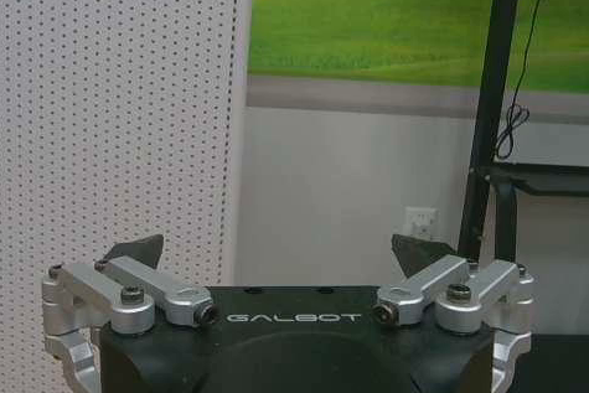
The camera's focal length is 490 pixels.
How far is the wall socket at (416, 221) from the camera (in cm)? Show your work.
Actual size ≈ 8.7 cm
Edges: (404, 220), (435, 224)
Size in pixels = sqrt((435 - 404)^2 + (224 - 220)^2) = 31 px
Distance = focal length * actual size / size in pixels = 490 * 8.7 / 31 = 137.5 cm
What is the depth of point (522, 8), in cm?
127.0
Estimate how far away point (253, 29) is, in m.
1.260
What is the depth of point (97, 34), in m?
0.744
